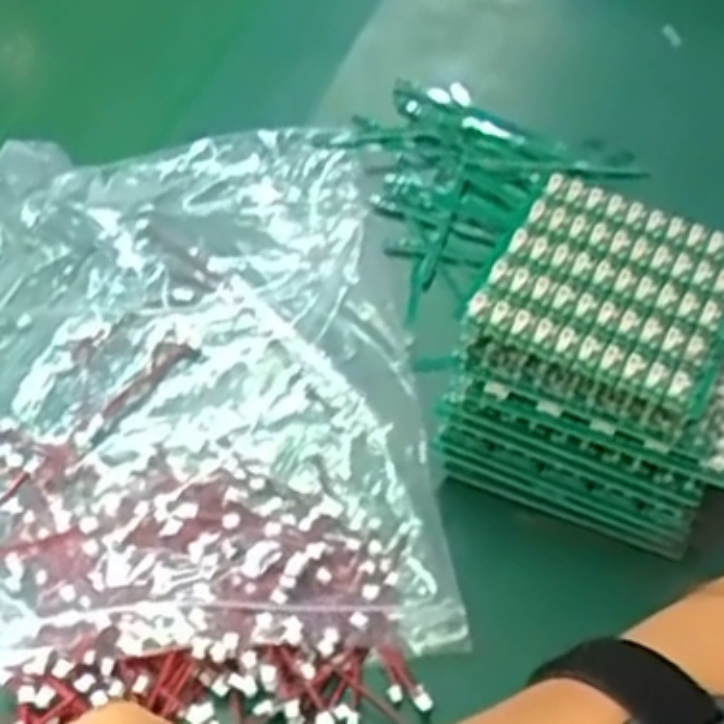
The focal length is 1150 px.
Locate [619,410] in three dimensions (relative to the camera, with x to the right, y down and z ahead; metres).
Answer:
(0.081, 0.015, 0.356)

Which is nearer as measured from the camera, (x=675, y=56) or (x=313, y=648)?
(x=313, y=648)

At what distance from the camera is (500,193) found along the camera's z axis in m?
0.501

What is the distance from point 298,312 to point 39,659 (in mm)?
167

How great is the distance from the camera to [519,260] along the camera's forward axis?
38.1cm

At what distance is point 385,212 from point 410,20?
16.4 cm

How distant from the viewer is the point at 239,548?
0.361 metres

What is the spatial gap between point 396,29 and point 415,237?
16.8 cm

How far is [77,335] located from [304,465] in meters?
0.101

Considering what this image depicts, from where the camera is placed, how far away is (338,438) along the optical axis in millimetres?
411

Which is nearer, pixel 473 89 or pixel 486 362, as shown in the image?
pixel 486 362

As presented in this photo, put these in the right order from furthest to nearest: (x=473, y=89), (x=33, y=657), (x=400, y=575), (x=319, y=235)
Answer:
(x=473, y=89)
(x=319, y=235)
(x=400, y=575)
(x=33, y=657)

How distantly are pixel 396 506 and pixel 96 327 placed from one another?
133 mm

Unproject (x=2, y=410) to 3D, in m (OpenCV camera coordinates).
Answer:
(-0.124, 0.017, 0.412)

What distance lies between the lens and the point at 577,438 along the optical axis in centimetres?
36.3

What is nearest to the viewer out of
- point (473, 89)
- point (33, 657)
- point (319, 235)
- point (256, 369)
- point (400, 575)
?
point (33, 657)

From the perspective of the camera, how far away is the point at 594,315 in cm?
36.4

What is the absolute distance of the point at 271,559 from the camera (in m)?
0.354

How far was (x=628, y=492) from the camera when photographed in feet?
1.203

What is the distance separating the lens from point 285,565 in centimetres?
35.7

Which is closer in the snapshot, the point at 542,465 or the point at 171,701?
the point at 171,701

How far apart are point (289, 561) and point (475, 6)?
1.213 ft

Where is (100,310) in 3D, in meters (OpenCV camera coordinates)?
(-0.097, -0.019, 0.444)
